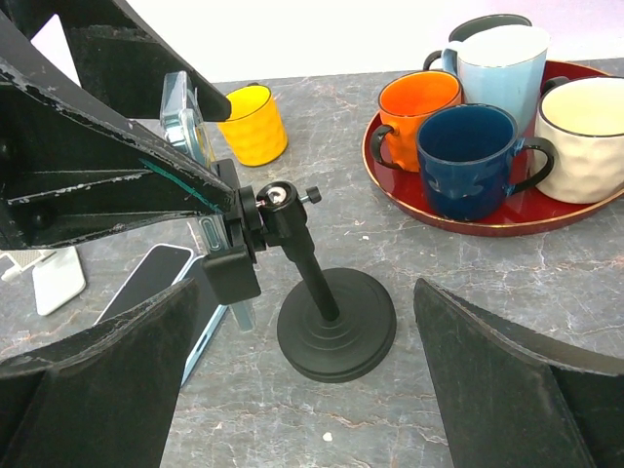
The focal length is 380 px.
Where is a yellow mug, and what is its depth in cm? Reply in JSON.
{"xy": [254, 132], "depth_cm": 51.7}
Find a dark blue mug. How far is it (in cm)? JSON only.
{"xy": [469, 143], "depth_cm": 39.7}
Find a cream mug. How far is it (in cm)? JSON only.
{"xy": [579, 111], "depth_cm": 33.9}
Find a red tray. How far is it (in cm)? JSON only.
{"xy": [529, 212], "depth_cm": 37.4}
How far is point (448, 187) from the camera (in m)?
0.358
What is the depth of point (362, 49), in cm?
66.3
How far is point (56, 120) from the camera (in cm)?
12.5
